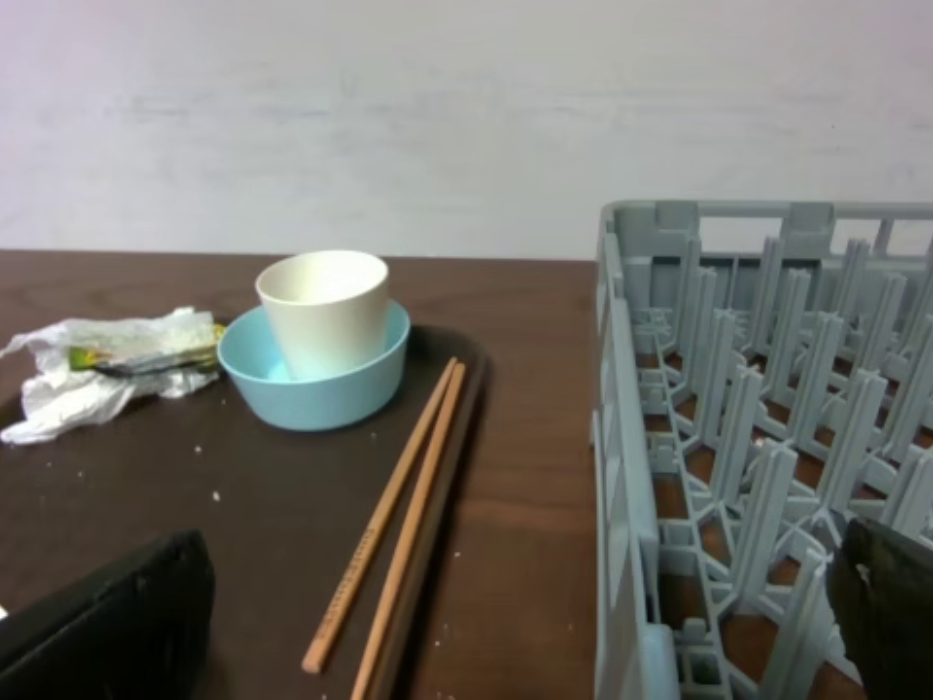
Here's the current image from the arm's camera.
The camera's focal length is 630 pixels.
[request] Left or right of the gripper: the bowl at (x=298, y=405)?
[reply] left
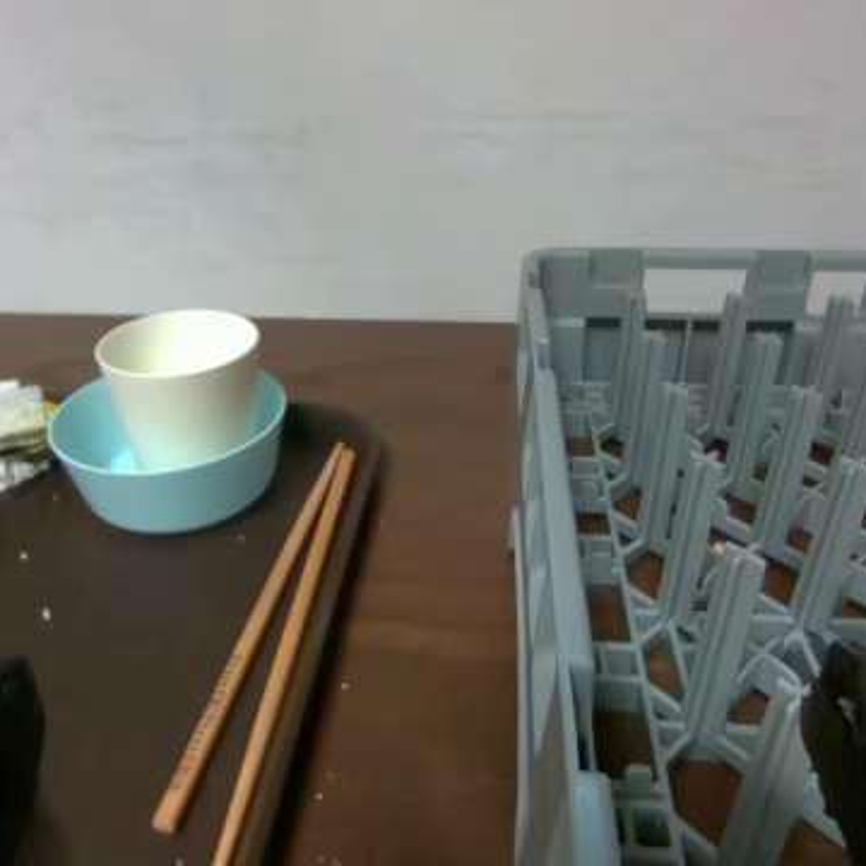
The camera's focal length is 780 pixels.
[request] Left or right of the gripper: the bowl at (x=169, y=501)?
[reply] left
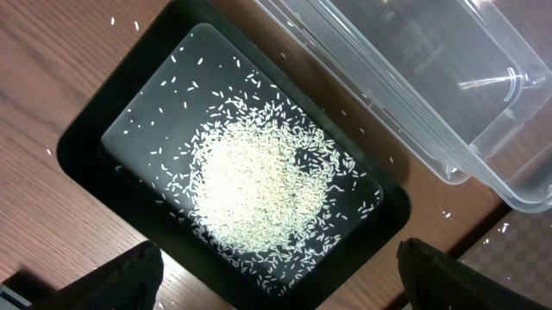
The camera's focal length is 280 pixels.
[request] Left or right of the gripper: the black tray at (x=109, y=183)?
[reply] left
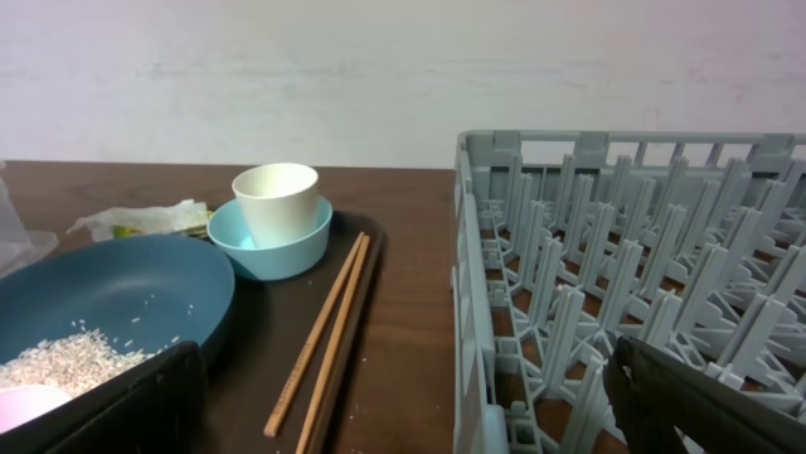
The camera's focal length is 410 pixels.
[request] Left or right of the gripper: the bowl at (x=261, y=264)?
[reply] left
